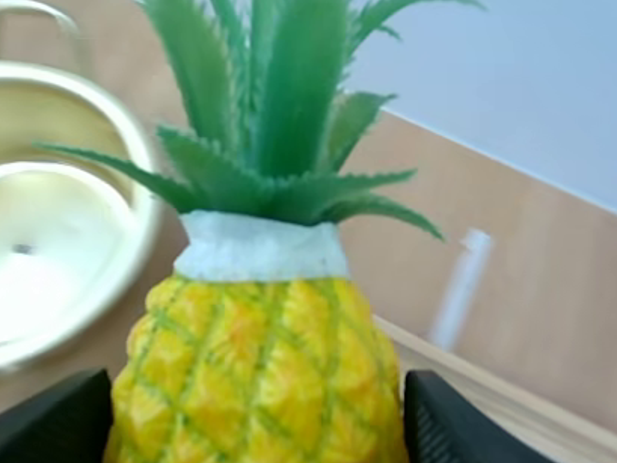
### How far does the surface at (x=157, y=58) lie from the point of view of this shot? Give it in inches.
16.1 inches.

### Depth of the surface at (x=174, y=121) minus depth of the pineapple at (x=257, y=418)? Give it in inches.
11.6 inches.

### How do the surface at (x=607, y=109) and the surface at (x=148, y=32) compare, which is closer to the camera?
The surface at (x=607, y=109).

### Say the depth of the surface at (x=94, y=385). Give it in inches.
4.4 inches.

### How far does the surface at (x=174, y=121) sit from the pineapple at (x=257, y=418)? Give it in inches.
12.7 inches.

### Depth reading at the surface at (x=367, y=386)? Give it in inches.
3.9 inches.

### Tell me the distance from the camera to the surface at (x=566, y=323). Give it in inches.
13.6 inches.

